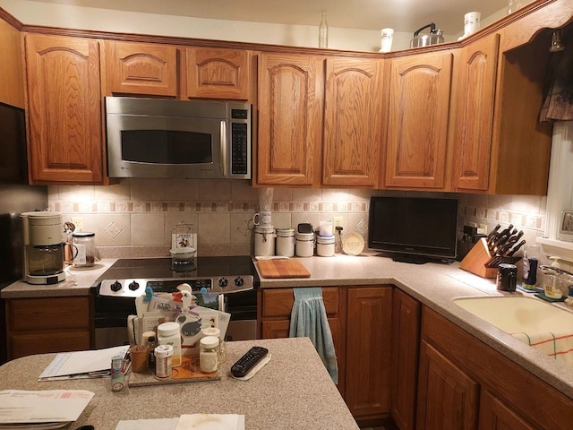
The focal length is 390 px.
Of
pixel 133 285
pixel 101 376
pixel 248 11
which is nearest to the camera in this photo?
pixel 101 376

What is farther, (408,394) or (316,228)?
(316,228)

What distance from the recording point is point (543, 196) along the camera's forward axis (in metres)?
2.02

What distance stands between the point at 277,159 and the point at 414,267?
1.09m

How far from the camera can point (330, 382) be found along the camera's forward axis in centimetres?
111

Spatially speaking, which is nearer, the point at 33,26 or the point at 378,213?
the point at 33,26

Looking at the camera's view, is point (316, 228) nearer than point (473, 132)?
No

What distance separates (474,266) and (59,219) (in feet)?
7.63

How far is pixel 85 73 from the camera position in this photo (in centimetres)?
217

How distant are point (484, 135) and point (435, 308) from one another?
3.11 ft

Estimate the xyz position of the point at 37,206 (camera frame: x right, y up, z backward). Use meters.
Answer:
(-1.50, 0.05, -2.32)

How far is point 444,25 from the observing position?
105 inches

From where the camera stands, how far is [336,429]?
892 mm

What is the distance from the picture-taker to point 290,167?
2.43 m

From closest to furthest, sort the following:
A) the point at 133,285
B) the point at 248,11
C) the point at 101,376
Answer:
the point at 101,376 < the point at 133,285 < the point at 248,11

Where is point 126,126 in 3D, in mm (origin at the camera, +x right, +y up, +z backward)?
(-896, 495, -2166)

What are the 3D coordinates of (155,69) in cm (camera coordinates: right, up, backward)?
(-76, 84, -223)

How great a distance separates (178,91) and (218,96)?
0.23 meters

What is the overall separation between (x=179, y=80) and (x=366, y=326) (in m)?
1.80

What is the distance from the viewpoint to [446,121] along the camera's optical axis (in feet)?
7.55

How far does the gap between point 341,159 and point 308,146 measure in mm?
229

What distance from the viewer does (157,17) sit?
250cm

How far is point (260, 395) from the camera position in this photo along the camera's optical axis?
102cm
